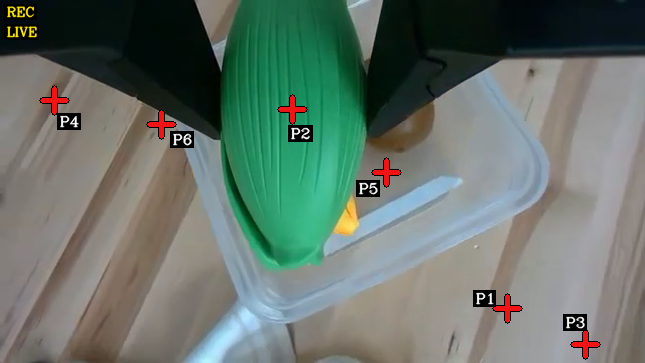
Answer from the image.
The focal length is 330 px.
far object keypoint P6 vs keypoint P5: Keypoint P6
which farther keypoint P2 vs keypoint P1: Keypoint P1
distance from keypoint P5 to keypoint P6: 198 millimeters
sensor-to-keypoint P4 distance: 313 millimeters
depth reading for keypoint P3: 196 millimeters
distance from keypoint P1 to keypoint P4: 423 millimeters
